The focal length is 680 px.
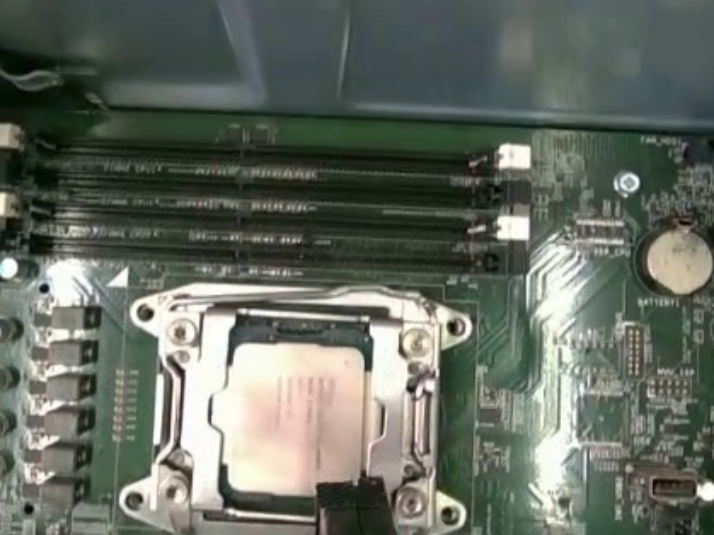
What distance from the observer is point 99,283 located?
201 millimetres

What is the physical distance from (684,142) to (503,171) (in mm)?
64

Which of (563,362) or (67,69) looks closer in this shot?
(67,69)

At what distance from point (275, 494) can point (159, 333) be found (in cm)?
5.8

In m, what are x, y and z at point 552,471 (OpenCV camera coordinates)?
(0.059, 0.061, 0.209)

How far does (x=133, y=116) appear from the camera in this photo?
0.669 feet

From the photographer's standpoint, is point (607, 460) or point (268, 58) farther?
point (607, 460)

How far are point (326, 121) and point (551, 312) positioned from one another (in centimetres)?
9.0

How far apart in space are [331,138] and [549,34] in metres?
0.077

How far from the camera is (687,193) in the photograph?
0.216m

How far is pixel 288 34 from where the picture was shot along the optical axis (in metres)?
0.151

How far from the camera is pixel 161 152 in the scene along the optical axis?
0.667 ft

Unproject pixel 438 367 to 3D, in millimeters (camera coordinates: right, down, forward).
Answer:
(24, 29, 203)

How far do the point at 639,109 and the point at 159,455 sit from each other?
0.568 feet

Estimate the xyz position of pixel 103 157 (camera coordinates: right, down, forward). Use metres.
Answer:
(-0.078, -0.034, 0.201)

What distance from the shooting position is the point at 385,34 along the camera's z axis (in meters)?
0.150

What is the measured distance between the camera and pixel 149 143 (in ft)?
0.666

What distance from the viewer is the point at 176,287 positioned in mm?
203

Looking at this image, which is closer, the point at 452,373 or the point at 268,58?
the point at 268,58

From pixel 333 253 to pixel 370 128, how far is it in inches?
1.57

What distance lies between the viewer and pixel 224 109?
0.678 feet
